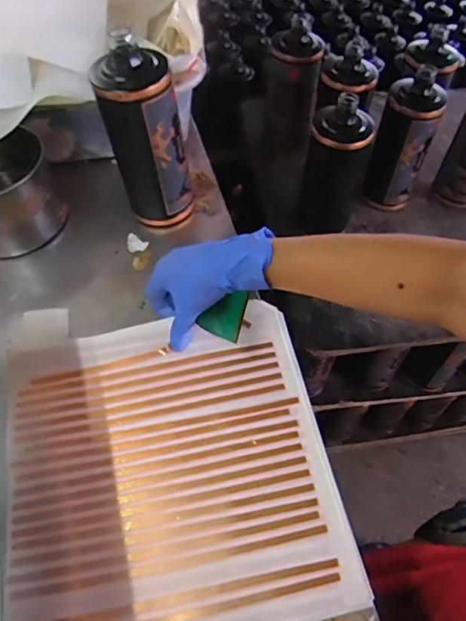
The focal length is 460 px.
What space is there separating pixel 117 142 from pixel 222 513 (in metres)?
0.389

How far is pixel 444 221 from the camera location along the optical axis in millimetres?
742

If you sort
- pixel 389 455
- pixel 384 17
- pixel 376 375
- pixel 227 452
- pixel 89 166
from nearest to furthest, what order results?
pixel 227 452
pixel 89 166
pixel 376 375
pixel 389 455
pixel 384 17

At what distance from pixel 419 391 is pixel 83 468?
1.917 feet

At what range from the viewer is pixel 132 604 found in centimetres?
33.9

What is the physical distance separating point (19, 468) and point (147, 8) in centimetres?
65.7

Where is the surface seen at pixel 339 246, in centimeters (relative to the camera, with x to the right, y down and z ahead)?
(8.7, -5.0, 38.5)

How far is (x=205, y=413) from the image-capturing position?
1.421 ft

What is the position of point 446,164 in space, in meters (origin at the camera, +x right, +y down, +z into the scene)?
(0.317, -0.211, 0.702)

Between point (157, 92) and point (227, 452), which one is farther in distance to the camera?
point (157, 92)

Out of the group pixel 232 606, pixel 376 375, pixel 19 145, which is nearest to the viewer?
pixel 232 606

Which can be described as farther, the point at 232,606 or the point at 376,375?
the point at 376,375

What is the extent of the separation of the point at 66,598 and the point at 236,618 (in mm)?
134

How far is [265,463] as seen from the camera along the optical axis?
40.2 cm

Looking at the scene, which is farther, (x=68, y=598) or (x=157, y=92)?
(x=157, y=92)

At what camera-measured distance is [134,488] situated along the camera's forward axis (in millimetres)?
392

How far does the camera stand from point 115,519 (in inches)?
14.85

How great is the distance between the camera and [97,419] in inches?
17.07

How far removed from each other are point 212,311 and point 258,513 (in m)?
0.192

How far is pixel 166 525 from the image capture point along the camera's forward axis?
0.372 m

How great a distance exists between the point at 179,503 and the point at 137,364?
0.480 feet

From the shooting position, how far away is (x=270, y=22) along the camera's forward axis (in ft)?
4.074

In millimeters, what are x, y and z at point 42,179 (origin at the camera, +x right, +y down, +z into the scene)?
(-221, -147, 563)
